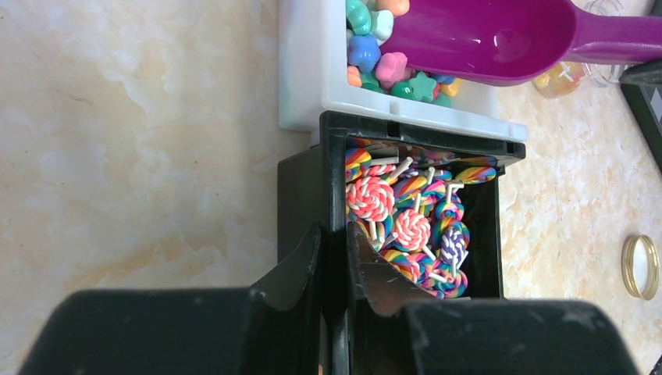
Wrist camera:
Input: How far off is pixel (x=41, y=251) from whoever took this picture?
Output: Roughly 14.8 cm.
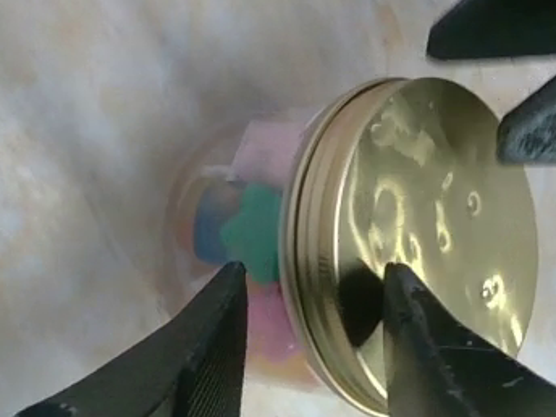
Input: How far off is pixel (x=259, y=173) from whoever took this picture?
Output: Roughly 16.6 cm.
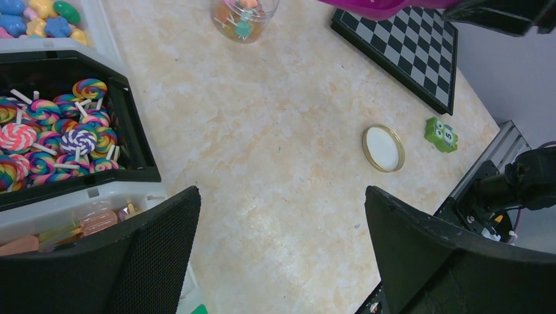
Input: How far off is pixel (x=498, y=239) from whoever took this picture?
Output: Roughly 54.0 cm.
